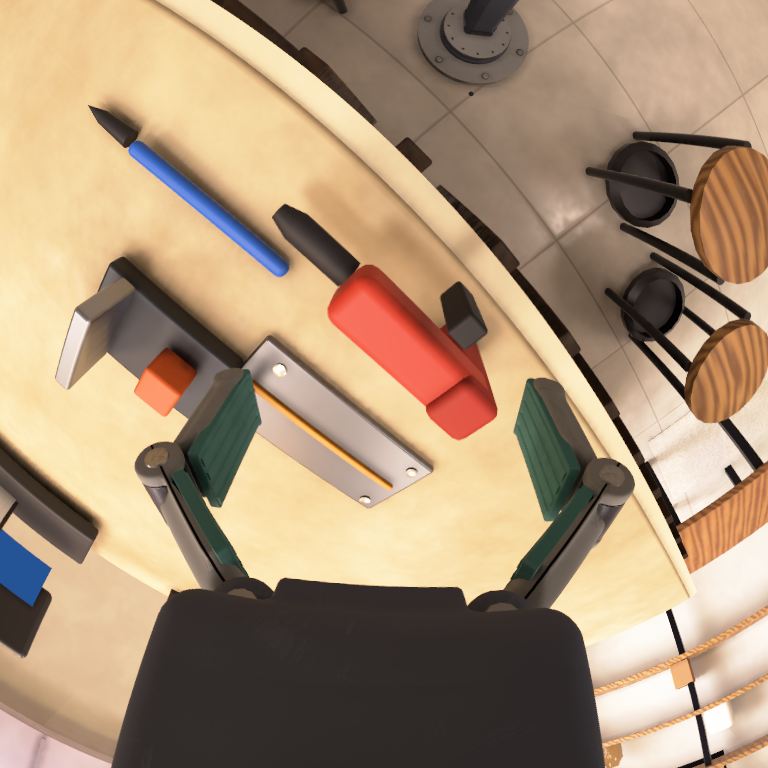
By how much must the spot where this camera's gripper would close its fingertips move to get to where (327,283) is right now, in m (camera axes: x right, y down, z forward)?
(-0.058, -0.107, 0.242)

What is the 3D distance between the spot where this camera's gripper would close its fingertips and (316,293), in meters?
0.276

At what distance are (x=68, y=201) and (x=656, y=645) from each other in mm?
4067

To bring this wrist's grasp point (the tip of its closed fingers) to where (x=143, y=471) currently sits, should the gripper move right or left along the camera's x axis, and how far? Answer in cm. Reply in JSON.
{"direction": "left", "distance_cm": 6.5}

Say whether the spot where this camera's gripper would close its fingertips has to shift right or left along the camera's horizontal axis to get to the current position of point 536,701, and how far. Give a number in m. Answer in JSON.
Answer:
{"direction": "right", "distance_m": 0.019}

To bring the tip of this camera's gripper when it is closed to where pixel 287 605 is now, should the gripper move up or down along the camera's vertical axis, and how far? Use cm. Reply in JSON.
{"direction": "down", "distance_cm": 2.9}

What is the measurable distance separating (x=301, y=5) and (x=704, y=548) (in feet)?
10.465

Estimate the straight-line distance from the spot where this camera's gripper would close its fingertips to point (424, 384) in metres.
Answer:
0.176

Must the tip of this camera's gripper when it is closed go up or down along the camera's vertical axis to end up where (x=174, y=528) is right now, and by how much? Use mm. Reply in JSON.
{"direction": "down", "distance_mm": 31}

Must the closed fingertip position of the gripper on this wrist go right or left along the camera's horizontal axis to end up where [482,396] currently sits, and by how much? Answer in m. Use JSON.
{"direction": "right", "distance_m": 0.079}

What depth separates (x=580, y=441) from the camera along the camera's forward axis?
0.099 m

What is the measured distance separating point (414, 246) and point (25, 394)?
2.380 feet

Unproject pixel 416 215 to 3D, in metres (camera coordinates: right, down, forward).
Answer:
(0.031, -0.160, 0.340)

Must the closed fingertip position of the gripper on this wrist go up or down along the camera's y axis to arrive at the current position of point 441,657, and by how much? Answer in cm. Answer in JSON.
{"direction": "down", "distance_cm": 3.2}

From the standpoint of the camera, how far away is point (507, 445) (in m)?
0.490

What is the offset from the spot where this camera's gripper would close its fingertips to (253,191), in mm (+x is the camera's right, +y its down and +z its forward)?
(-127, -191, 189)

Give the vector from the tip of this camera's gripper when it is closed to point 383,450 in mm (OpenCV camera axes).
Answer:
(-2, 79, 351)

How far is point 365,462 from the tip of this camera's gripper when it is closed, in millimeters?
379

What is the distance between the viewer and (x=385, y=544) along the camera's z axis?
635 mm

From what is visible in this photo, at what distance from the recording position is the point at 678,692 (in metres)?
1.696
